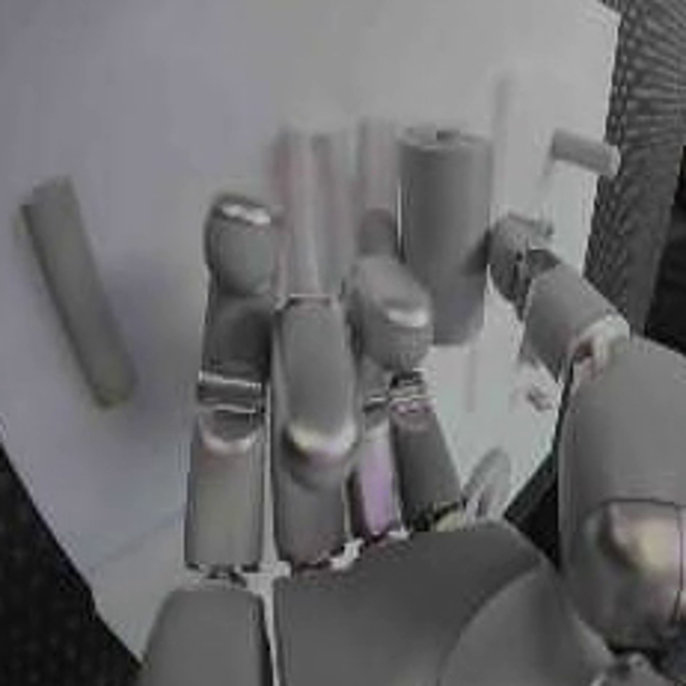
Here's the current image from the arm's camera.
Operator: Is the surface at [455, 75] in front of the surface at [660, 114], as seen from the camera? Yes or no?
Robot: yes
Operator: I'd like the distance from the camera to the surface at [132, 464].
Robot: roughly 139mm
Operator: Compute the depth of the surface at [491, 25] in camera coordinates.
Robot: roughly 152mm
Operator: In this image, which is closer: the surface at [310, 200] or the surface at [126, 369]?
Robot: the surface at [126, 369]
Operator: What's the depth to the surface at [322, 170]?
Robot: roughly 140mm
